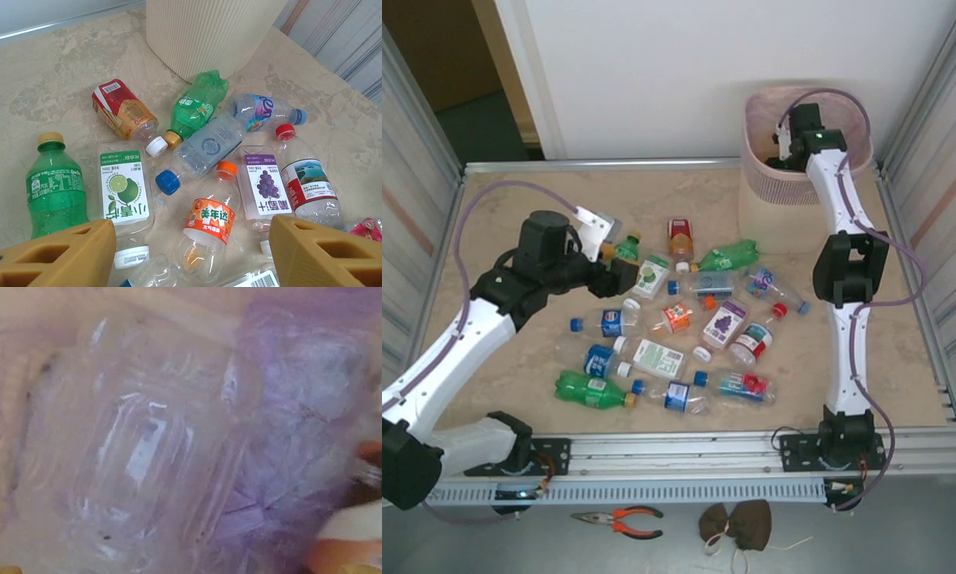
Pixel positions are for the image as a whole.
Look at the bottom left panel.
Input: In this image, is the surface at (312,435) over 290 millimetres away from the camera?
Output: no
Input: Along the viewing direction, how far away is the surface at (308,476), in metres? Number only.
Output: 0.192
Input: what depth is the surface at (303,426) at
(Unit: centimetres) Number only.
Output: 19.3
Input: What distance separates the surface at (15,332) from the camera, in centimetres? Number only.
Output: 15.5
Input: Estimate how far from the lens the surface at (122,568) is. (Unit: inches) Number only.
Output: 7.1
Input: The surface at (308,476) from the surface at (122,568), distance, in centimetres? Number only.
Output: 7.4
